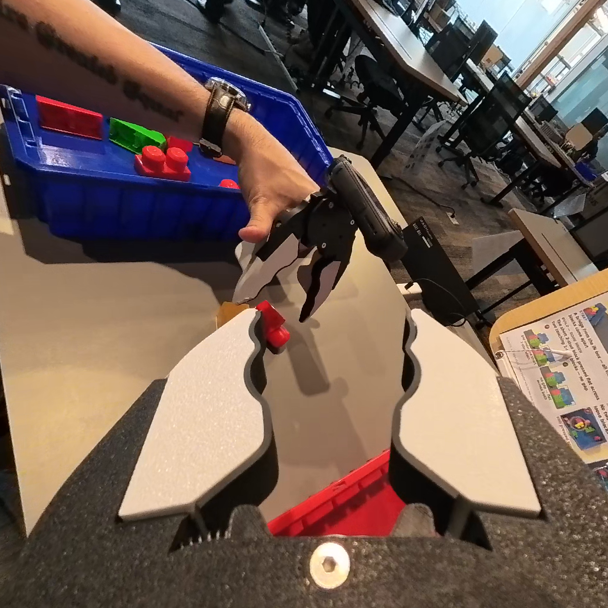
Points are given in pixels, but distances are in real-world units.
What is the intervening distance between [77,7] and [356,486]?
449 mm

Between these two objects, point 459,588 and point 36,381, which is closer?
point 459,588

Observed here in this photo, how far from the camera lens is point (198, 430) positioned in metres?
0.077

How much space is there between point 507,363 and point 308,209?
1.278 ft

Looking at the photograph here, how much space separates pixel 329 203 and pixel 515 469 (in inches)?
12.00

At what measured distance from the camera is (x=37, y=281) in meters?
0.367

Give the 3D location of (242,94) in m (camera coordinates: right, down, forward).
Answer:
(-0.055, -0.203, 0.353)

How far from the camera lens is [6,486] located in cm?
40.1

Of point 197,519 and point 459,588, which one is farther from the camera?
point 197,519

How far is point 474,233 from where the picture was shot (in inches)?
131.96

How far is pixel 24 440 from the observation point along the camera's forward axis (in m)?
0.288

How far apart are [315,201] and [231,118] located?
0.114m

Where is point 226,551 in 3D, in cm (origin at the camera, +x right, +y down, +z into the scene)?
(-1.1, 3.9, 5.0)

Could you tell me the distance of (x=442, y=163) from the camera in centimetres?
393.5

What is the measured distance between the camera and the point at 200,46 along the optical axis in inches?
101.80

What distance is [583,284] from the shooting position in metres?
0.448

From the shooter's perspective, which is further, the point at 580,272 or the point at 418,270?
the point at 580,272

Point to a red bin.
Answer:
(342,500)
